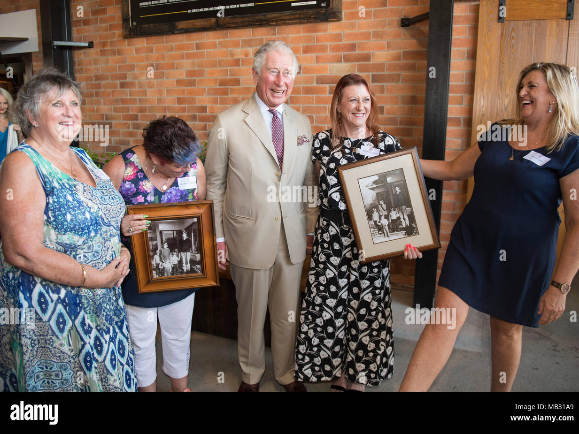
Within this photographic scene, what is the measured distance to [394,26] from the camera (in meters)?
3.42

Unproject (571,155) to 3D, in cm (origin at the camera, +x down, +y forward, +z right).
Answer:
(-26, 178, 119)

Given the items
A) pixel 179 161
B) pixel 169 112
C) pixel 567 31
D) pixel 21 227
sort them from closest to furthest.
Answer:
pixel 21 227 → pixel 179 161 → pixel 567 31 → pixel 169 112

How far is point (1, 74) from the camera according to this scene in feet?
19.0

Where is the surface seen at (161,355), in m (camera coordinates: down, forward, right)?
(1.01, 3.10, -0.93)

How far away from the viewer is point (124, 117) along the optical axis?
4.81m

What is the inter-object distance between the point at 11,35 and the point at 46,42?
2.55 ft

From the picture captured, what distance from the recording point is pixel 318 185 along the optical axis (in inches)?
95.6

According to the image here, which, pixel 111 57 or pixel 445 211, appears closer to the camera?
pixel 445 211

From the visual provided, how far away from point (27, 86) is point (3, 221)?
0.52 meters

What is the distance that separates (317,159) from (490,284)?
1.09m

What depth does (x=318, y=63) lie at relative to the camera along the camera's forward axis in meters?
3.74

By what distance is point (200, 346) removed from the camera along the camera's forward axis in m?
3.17

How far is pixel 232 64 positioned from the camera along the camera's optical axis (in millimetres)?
4105

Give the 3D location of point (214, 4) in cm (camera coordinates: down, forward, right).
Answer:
(-202, 404, -71)

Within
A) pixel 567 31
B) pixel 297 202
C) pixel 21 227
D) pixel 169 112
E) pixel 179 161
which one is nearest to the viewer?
pixel 21 227

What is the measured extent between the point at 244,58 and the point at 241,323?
104 inches

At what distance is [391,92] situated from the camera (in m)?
3.50

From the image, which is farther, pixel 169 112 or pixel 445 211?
pixel 169 112

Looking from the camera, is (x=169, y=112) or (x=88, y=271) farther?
(x=169, y=112)

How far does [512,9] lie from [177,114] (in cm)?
317

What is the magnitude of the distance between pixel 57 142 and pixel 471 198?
1859 millimetres

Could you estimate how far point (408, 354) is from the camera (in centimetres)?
302
